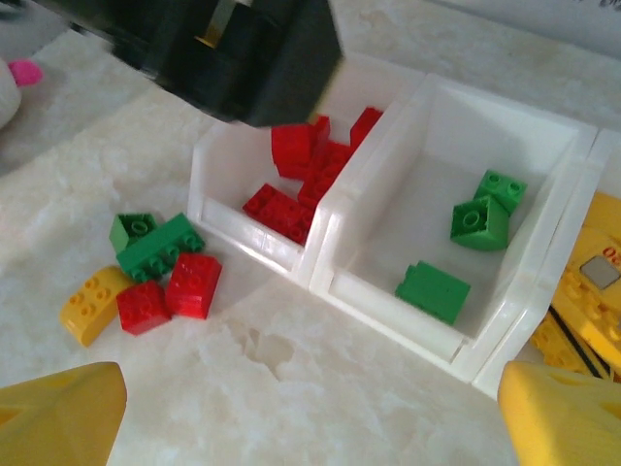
camera depth of the yellow studded lego at <89, 310> ... 295 millimetres
required jaw opening for the green lego at <428, 288> ... 41 millimetres
the green lego at <428, 288> camera range ... 257 millimetres
